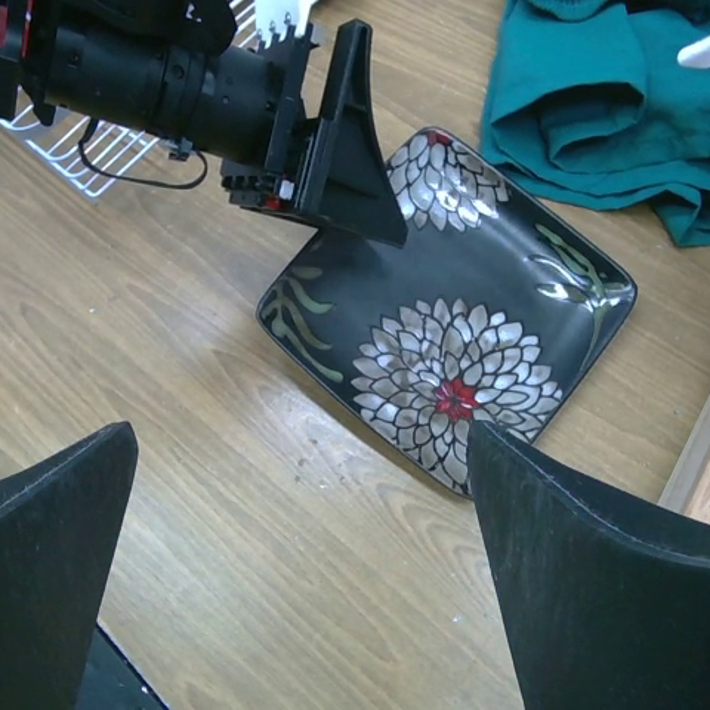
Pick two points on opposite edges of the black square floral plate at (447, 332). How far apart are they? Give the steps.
Actual size ≈ 19.1 cm
Edges: (360, 415), (534, 200)
Apparent size = √((534 − 360)² + (415 − 200)²) = 277 px
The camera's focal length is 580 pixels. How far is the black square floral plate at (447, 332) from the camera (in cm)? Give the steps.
Depth = focal length × actual size ÷ apparent size = 580 × 19.1 ÷ 277 = 40.0 cm
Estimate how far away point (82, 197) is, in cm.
50.6
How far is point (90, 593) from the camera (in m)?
0.120
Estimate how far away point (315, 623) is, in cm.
35.6
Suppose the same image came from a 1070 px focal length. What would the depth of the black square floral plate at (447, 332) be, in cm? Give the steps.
Depth = focal length × actual size ÷ apparent size = 1070 × 19.1 ÷ 277 = 73.8 cm
